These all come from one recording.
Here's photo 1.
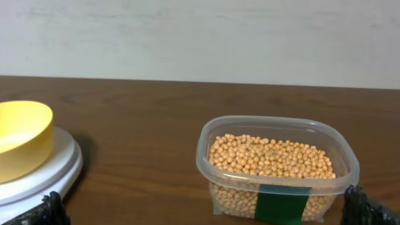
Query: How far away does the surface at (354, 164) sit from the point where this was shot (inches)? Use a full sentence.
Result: Relative to the camera, the surface at (354, 164) sits at a depth of 10.5in.
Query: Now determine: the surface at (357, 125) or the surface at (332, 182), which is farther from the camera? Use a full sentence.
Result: Between the surface at (357, 125) and the surface at (332, 182), the greater distance from the camera belongs to the surface at (357, 125).
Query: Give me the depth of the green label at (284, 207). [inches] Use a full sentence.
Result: From the lens, the green label at (284, 207) is about 10.5in away.
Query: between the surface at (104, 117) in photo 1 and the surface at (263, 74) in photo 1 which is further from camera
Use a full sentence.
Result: Given the surface at (104, 117) in photo 1 and the surface at (263, 74) in photo 1, the farther one from the lens is the surface at (263, 74) in photo 1.
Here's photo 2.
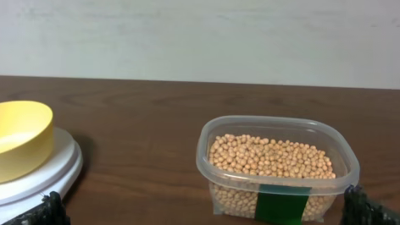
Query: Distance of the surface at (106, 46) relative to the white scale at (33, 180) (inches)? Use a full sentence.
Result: The direct distance between the white scale at (33, 180) and the surface at (106, 46) works out to 14.8in.
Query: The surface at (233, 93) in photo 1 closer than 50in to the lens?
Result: yes
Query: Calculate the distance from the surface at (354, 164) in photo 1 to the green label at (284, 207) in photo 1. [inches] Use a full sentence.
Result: Between the surface at (354, 164) in photo 1 and the green label at (284, 207) in photo 1, the distance is 3.2in.
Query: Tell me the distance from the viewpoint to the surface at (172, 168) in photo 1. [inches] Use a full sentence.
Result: The z-distance from the camera to the surface at (172, 168) in photo 1 is 14.7in.
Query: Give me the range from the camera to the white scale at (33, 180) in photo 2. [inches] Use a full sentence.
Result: Judging by eye, the white scale at (33, 180) in photo 2 is 11.4in from the camera.
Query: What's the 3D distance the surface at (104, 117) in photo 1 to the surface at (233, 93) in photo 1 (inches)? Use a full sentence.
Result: A string stretched from the surface at (104, 117) in photo 1 to the surface at (233, 93) in photo 1 would measure 10.2in.
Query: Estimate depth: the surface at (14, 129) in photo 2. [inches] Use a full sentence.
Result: The surface at (14, 129) in photo 2 is at a depth of 13.7in.
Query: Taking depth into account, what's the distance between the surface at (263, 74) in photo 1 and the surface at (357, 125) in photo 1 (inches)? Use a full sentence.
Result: The estimated distance from the surface at (357, 125) in photo 1 to the surface at (263, 74) in photo 1 is 8.5in.
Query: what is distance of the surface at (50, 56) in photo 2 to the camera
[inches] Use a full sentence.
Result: Measured from the camera, the surface at (50, 56) in photo 2 is 24.6in away.
